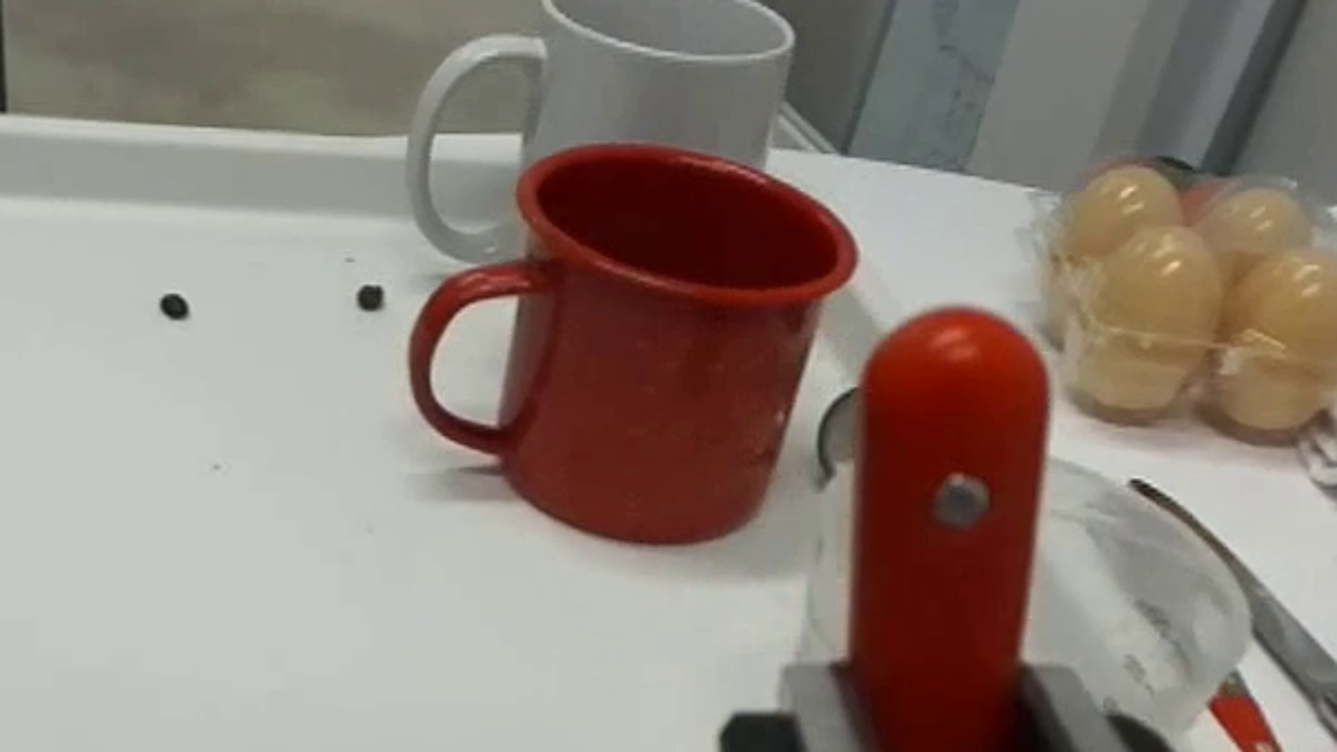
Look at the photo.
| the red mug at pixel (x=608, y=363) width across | 8.9 centimeters |
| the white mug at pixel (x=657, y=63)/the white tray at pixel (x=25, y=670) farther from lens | The white mug |
